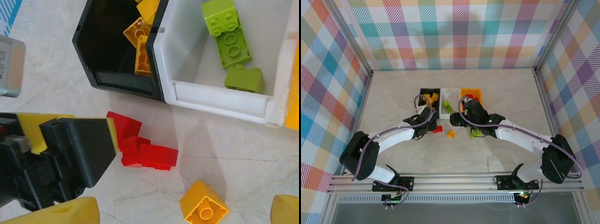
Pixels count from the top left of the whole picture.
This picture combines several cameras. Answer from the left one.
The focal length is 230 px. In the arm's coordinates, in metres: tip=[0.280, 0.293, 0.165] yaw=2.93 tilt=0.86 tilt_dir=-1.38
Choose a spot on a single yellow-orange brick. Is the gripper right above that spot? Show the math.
Single yellow-orange brick: pixel (204, 205)
Spot straight below the gripper: (249, 199)
Offset right in the picture ≈ -0.038 m
Offset up in the picture ≈ -0.005 m
Picture right, in the arm's axes = (cos(yaw), sin(yaw)) = (cos(2.93), sin(2.93)) = (-0.978, 0.210)
Picture up, in the arm's axes = (-sin(yaw), cos(yaw)) = (-0.210, -0.978)
Move = offset right × picture right + offset up × picture up = -0.038 × (-0.978, 0.210) + (-0.005) × (-0.210, -0.978) = (0.038, -0.003) m
Goal = tip + move = (0.280, 0.293) + (0.038, -0.003) = (0.318, 0.290) m
Length of the move = √(0.038² + (-0.003)²) = 0.038 m
Lined up (within 0.02 m)? 0.038 ≥ 0.02, so no
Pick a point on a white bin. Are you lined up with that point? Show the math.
White bin: pixel (219, 96)
Spot straight below the gripper: (249, 199)
Offset right in the picture ≈ -0.011 m
Offset up in the picture ≈ 0.093 m
Picture right, in the arm's axes = (cos(yaw), sin(yaw)) = (cos(2.93), sin(2.93)) = (-0.978, 0.210)
Picture up, in the arm's axes = (-sin(yaw), cos(yaw)) = (-0.210, -0.978)
Move = offset right × picture right + offset up × picture up = -0.011 × (-0.978, 0.210) + 0.093 × (-0.210, -0.978) = (-0.009, -0.093) m
Goal = tip + move = (0.280, 0.293) + (-0.009, -0.093) = (0.271, 0.200) m
Length of the move = √((-0.009)² + (-0.093)²) = 0.093 m
Lined up (within 0.02 m)? 0.093 ≥ 0.02, so no
